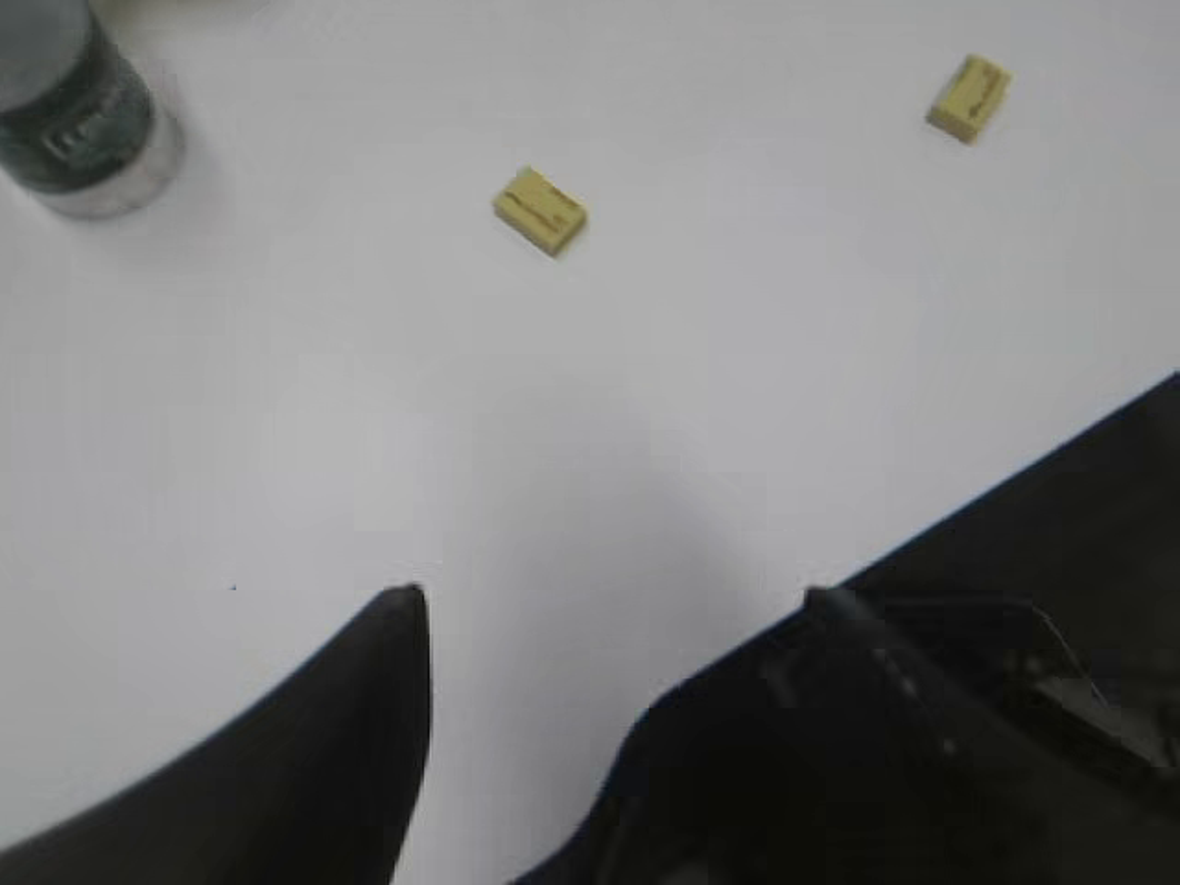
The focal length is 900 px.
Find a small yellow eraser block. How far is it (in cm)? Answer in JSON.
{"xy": [530, 203], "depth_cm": 34.9}
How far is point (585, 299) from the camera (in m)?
0.350
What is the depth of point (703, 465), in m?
0.334
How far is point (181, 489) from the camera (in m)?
0.322
